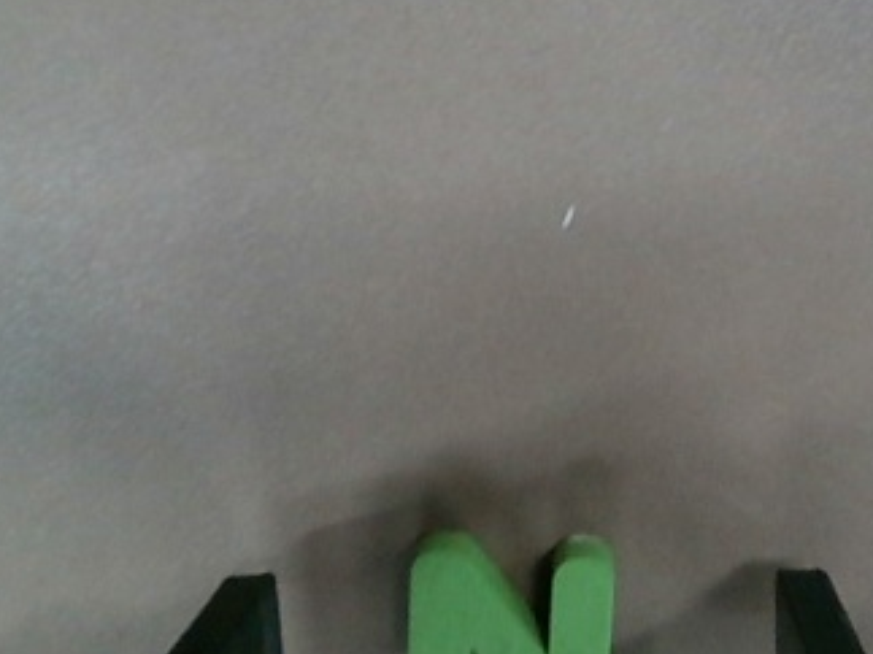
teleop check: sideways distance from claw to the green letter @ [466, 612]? From here, 8 millimeters left.
